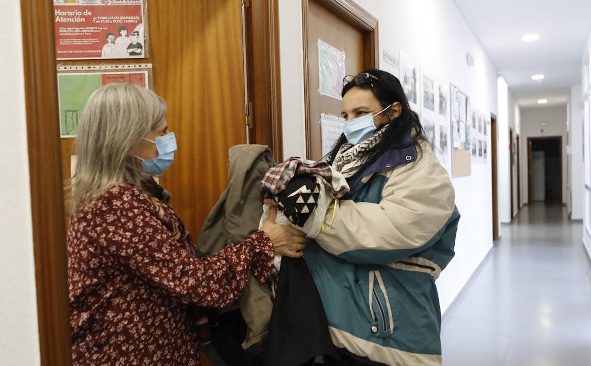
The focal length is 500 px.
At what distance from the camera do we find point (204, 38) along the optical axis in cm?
200

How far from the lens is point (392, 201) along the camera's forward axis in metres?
1.29

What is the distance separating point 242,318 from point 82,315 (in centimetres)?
42

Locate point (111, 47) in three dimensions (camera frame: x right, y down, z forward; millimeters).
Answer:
(-727, -537, 1973)

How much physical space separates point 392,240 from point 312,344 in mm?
326

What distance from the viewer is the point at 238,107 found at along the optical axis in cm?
199

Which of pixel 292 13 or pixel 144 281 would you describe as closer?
pixel 144 281

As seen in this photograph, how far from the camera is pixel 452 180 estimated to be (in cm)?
488

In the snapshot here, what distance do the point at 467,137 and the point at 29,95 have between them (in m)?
5.88

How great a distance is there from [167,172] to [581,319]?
4.05m

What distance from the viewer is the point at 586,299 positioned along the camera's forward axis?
5031 mm

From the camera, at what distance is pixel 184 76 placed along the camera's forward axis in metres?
2.01

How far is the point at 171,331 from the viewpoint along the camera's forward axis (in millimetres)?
1286

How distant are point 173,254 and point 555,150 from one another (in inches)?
825

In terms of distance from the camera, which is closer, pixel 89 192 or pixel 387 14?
pixel 89 192

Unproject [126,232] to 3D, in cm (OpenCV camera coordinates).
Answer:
(-39, 11, 114)

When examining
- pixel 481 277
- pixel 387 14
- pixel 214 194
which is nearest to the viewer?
pixel 214 194

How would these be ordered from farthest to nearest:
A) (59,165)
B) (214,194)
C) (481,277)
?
(481,277) → (214,194) → (59,165)

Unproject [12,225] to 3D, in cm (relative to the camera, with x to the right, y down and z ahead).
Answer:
(-45, 7, 78)

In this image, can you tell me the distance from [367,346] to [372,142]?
0.57 metres

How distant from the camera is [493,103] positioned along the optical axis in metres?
8.87

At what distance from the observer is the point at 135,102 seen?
1290mm

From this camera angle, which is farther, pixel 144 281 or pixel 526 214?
pixel 526 214
